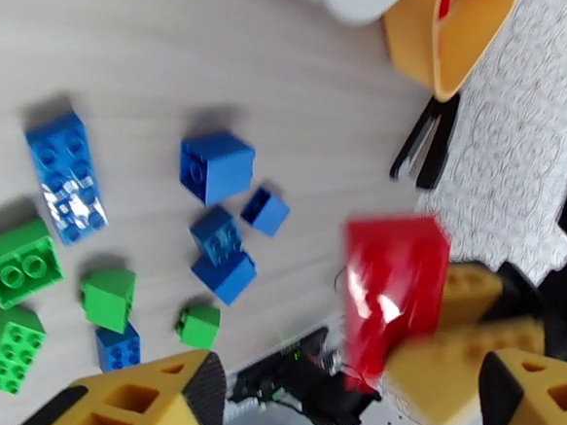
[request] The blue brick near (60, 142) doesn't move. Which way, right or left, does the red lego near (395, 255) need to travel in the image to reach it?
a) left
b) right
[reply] a) left
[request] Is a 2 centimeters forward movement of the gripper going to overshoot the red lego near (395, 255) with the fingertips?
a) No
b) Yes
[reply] a) No
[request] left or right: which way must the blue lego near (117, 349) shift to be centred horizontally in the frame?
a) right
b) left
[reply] a) right
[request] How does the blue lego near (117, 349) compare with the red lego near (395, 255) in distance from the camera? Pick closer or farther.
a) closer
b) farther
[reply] b) farther
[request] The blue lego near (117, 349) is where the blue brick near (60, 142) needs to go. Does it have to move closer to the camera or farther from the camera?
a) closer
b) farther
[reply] b) farther
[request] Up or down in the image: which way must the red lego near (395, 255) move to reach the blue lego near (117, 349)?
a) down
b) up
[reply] a) down
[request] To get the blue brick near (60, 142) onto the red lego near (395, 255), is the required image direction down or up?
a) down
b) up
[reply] a) down
